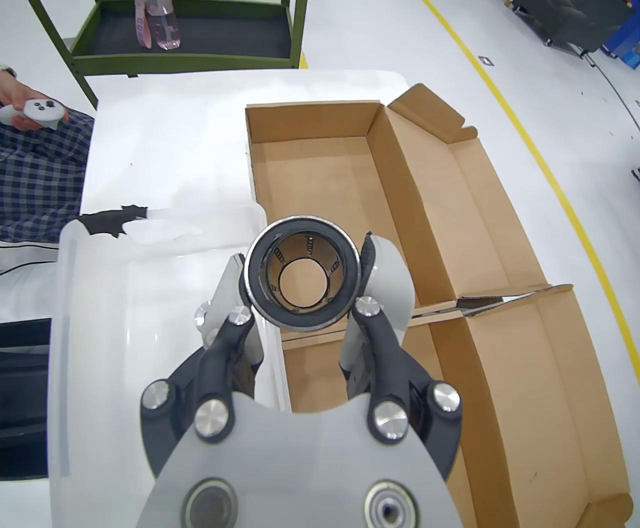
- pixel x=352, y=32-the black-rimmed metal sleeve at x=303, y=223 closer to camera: black-rimmed metal sleeve at x=303, y=223
